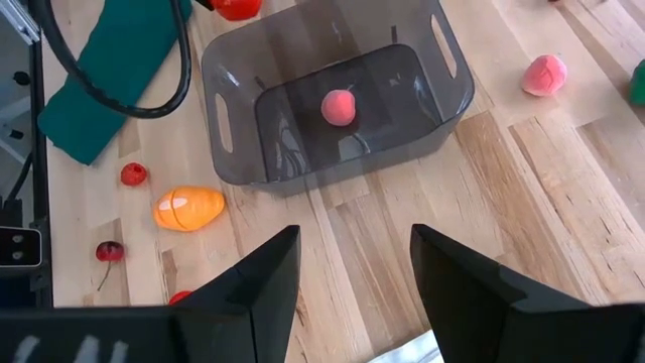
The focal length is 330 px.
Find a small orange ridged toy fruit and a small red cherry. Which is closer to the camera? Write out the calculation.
Small orange ridged toy fruit: pixel (188, 207), depth ≈ 30.5 cm
Small red cherry: pixel (133, 171), depth ≈ 34.5 cm
Depths: 30.5 < 34.5
Closer: small orange ridged toy fruit
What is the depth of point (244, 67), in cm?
31.4
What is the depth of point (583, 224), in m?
0.25
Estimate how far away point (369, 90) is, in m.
0.33
